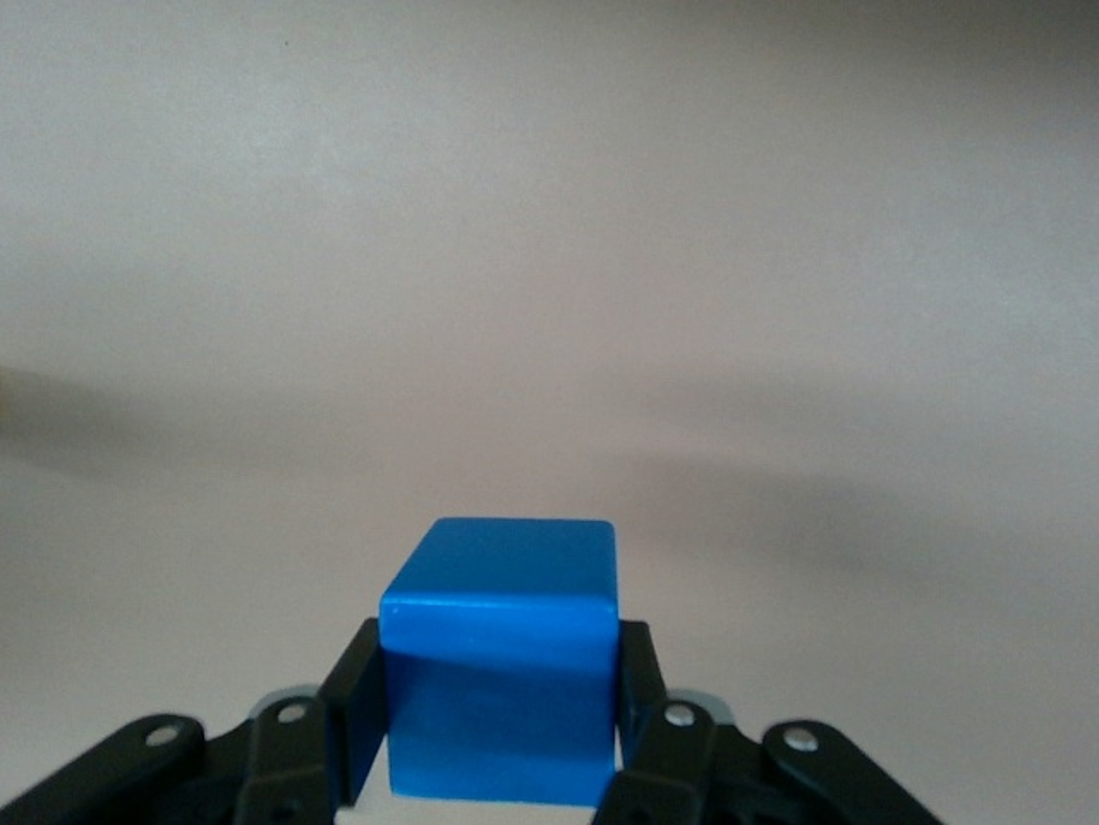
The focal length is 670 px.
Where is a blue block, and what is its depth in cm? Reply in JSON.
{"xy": [498, 617], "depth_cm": 13.2}
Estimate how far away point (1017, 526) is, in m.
0.465
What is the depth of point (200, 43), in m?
0.409
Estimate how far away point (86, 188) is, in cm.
43.4
